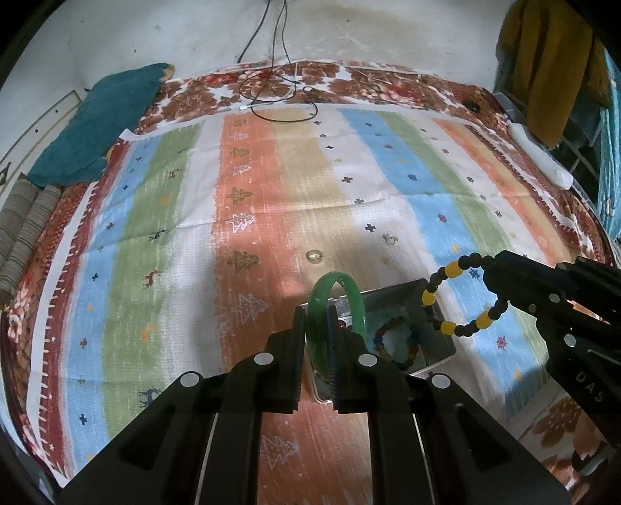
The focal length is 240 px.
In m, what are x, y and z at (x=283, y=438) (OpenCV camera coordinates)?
(-0.031, 0.180, 0.185)

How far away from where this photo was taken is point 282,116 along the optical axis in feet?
1.757

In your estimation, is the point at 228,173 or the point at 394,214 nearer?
the point at 394,214

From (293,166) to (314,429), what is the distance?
1.348 feet

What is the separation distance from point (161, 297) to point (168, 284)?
21 mm

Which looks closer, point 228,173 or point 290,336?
point 290,336

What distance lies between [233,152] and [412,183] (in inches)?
14.30

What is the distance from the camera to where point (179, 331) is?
0.238 meters

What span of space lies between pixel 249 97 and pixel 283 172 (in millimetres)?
410

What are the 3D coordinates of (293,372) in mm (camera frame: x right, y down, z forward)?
(-7, 39, 73)

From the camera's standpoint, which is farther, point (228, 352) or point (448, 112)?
point (448, 112)

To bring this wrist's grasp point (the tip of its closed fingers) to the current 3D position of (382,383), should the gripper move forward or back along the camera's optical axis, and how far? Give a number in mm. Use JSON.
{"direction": "back", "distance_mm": 66}

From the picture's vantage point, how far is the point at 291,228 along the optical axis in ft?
1.108

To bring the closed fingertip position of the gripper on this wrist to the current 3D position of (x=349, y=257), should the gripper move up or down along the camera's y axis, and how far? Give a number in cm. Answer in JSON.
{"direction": "up", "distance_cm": 3.3}

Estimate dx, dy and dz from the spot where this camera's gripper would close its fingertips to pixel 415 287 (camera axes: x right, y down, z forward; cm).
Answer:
(10.8, -0.1, 10.7)

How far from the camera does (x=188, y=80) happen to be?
2.098 ft

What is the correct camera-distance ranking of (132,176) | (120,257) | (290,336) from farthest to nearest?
(132,176), (120,257), (290,336)

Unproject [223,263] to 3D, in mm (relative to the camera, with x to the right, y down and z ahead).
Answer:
(-118, 9, 295)

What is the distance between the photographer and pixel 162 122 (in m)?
0.533

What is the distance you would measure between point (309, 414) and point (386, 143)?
548mm

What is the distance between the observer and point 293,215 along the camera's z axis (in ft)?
1.154

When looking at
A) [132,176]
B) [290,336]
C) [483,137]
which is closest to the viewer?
[290,336]

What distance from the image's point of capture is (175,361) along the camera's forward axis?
217mm

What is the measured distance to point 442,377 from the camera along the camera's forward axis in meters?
0.063

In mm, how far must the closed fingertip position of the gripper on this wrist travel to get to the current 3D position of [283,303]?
148

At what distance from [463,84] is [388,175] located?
994mm

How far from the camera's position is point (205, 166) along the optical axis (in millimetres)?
410
